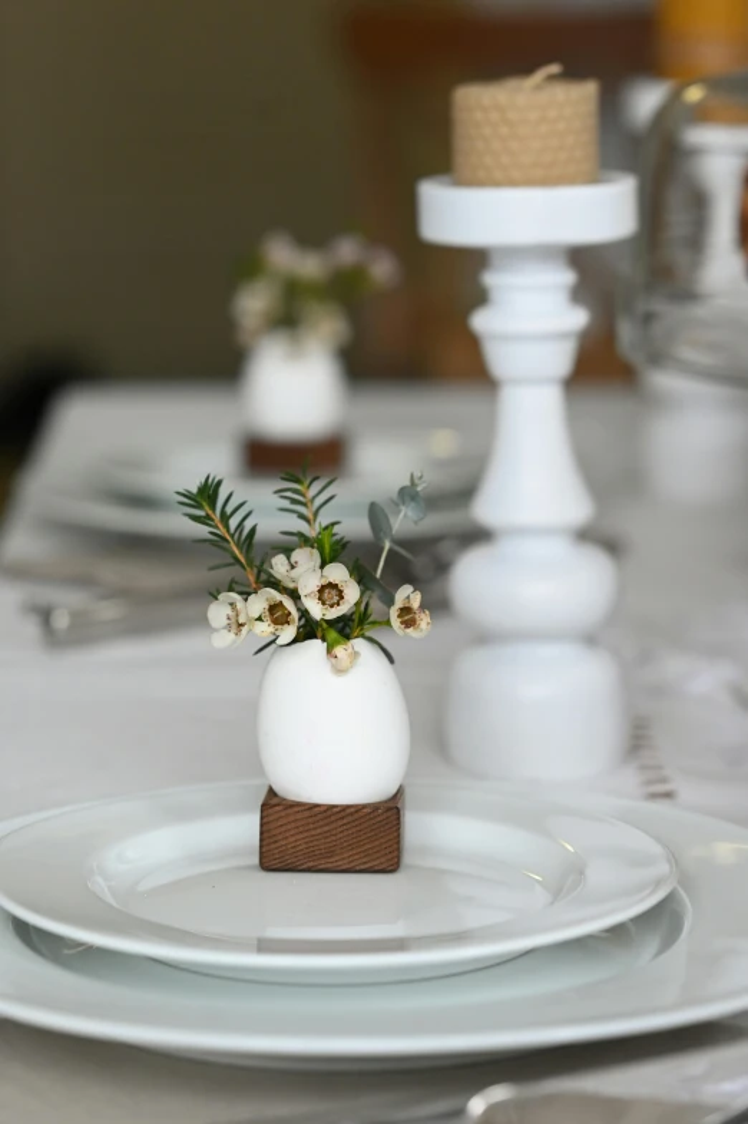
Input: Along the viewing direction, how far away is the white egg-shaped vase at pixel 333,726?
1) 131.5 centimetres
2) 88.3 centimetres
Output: 2
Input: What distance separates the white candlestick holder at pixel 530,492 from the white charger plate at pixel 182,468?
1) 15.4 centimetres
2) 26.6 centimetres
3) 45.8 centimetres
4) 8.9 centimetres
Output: 3
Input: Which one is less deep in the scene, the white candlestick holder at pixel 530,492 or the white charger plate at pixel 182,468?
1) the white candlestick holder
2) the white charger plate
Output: 1
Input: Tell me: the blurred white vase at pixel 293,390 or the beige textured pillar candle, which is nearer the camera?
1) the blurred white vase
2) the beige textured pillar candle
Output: 2
